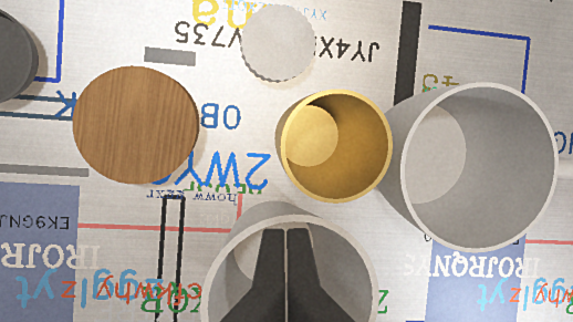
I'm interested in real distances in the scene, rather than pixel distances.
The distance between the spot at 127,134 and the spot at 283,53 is 91 mm.
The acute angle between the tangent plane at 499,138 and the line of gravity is 6 deg.
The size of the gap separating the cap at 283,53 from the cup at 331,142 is 13 mm.
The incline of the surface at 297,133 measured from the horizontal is 0 deg.
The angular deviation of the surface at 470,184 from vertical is 10 deg.
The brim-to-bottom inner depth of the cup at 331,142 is 68 mm.
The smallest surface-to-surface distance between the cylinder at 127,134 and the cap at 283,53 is 35 mm.
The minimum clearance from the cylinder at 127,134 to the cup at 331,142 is 40 mm.
